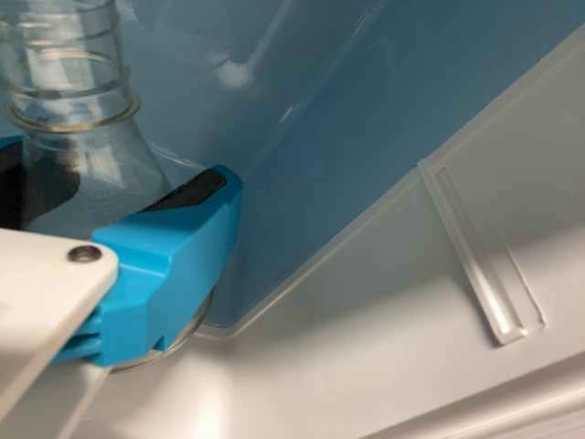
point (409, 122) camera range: 168 mm
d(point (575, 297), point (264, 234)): 177 mm
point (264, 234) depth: 251 mm
